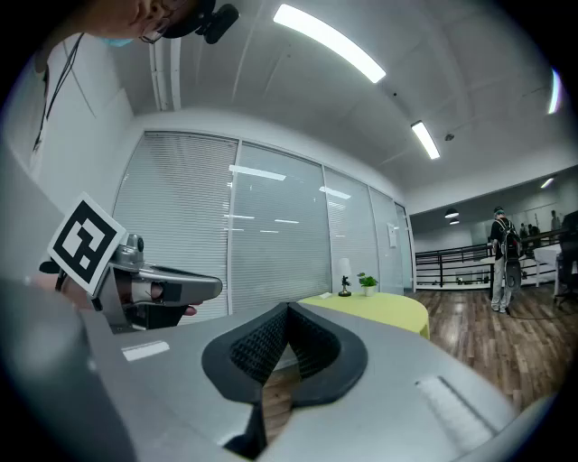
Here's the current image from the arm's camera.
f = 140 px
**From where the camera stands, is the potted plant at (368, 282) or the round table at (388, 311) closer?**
The round table is closer to the camera.

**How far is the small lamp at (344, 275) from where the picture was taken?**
The depth is 1.28 meters.

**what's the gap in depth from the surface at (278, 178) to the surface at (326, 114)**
By about 0.52 meters.

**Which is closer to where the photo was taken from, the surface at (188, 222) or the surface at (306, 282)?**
The surface at (188, 222) is the nearer one.

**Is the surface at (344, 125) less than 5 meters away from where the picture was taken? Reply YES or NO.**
YES.

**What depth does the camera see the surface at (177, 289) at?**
It's roughly 0.11 meters from the lens.

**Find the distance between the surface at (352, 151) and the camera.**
I'd say 2.24 meters.

